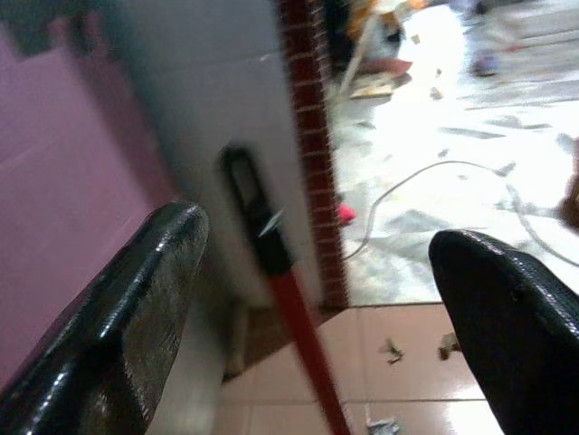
Between point (30,127) and point (525,322), the one that lies farther from the camera is point (30,127).
The depth of point (274,116) is 789 mm.
From the lens, point (282,19) is about 664 mm away.
The distance from the camera to point (520,270) is 72 mm.
Looking at point (401,378) and point (24,75), what sits nearer the lens is point (24,75).
